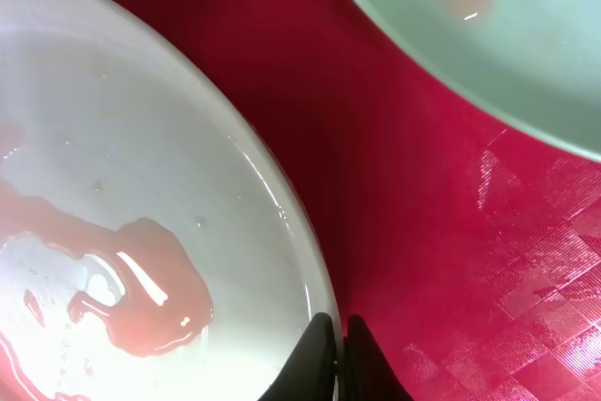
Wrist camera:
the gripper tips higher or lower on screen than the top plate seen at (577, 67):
lower
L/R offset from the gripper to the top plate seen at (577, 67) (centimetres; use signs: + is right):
4.9
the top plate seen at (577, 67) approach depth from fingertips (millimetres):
6
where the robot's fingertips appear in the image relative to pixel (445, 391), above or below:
above
